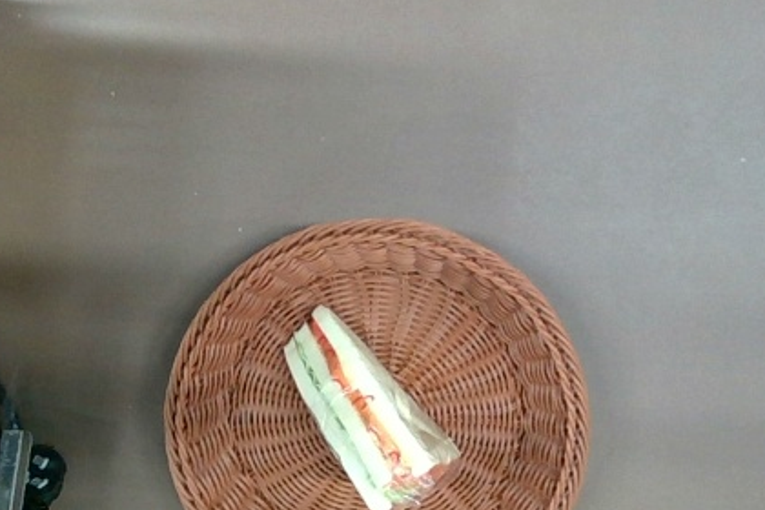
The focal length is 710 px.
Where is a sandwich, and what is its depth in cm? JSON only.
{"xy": [368, 438], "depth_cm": 43.7}
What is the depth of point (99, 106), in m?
0.528
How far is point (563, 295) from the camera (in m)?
0.528
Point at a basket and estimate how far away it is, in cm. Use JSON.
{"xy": [246, 392], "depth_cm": 53.0}
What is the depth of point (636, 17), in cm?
50.5
